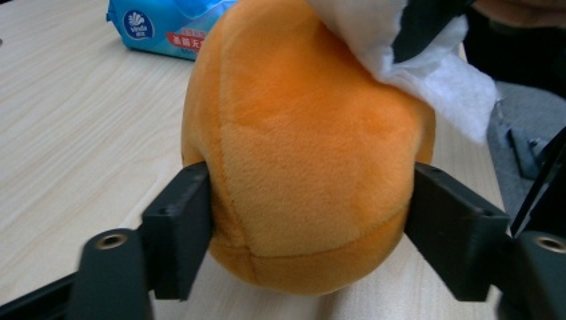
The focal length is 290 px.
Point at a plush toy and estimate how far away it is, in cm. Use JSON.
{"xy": [311, 136], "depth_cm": 7.5}
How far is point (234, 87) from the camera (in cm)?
8.1
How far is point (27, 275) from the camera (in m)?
0.151
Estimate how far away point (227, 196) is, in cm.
7.9
